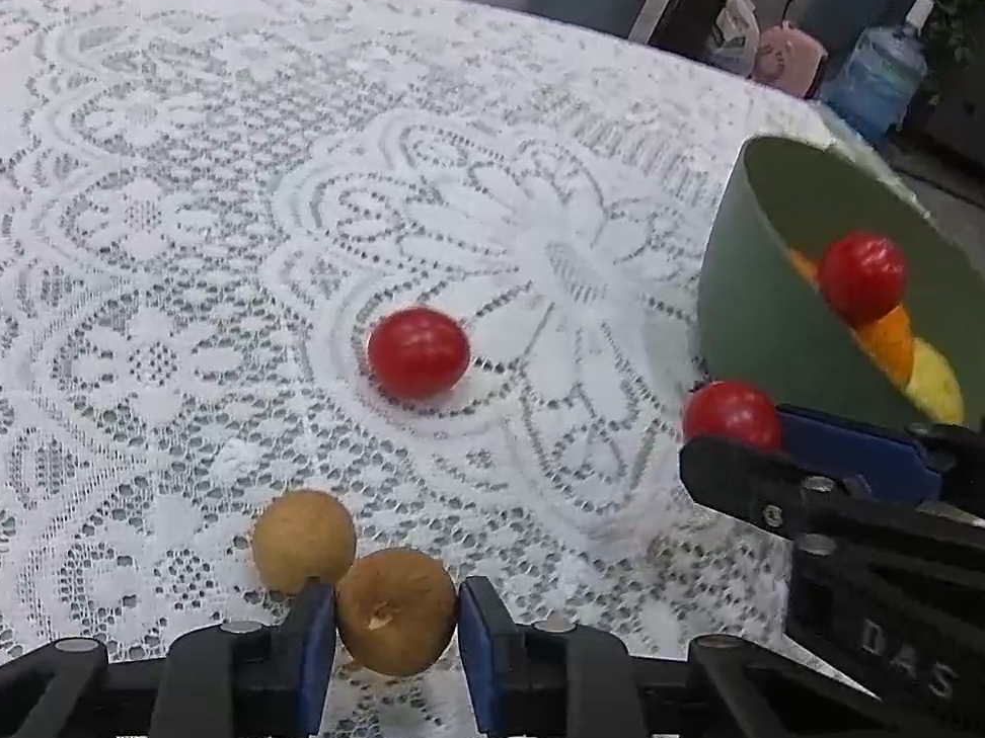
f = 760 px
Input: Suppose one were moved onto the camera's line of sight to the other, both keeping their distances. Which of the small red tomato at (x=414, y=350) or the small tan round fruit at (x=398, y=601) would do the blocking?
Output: The small tan round fruit
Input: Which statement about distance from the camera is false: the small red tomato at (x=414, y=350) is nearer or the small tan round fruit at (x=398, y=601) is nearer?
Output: The small red tomato is nearer
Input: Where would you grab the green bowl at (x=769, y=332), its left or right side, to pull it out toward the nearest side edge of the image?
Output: Right
